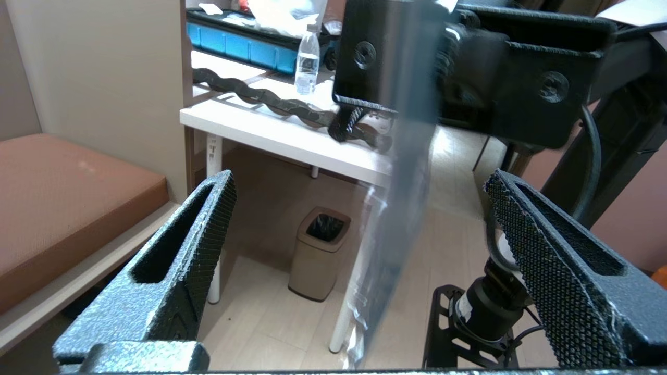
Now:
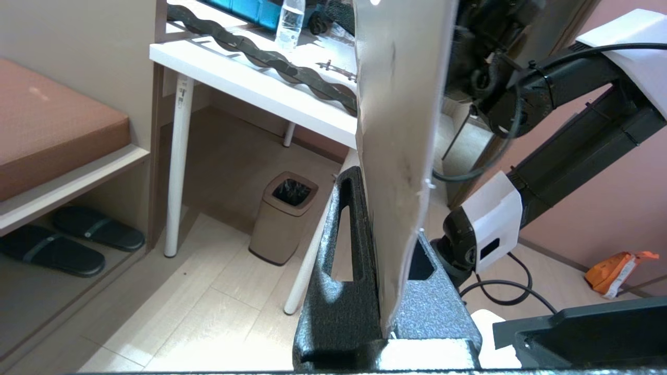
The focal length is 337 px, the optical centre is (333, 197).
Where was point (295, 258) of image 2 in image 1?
[334, 292]
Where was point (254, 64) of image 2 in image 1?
[276, 113]
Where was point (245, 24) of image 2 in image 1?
[264, 72]
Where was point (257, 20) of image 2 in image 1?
[275, 66]
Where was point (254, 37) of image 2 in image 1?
[273, 85]
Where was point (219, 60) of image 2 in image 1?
[243, 115]
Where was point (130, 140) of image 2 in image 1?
[168, 198]
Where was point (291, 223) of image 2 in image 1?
[327, 259]
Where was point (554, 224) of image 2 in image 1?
[605, 227]
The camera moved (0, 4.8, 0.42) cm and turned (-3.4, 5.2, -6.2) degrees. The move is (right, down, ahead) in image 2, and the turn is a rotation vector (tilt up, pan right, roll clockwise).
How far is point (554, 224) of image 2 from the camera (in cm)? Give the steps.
Same point in image 1: (605, 227)
Lens distortion: small
With the camera's turn undone = (605, 227) rotated by (3.4, -5.2, 6.2) degrees = (553, 231)
Parallax in y = 231 − 224 = 7 px, too small to triangulate
Depth ≈ 192.0 cm
